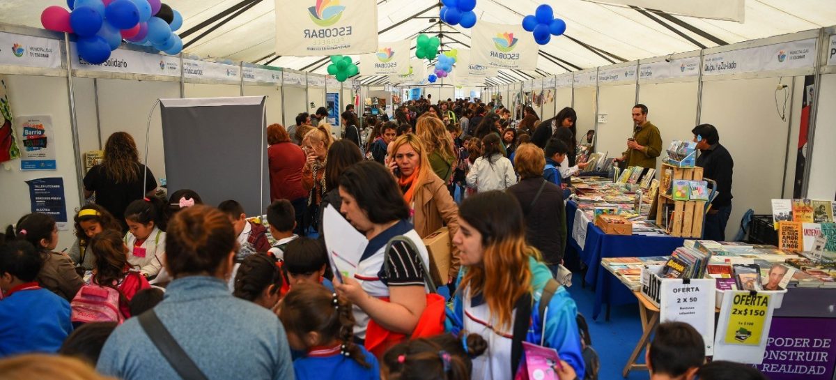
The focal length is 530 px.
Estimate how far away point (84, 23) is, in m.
4.289
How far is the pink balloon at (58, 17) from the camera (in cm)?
427.7
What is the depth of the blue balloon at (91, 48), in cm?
450.0
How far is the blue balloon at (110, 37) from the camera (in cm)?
459.0
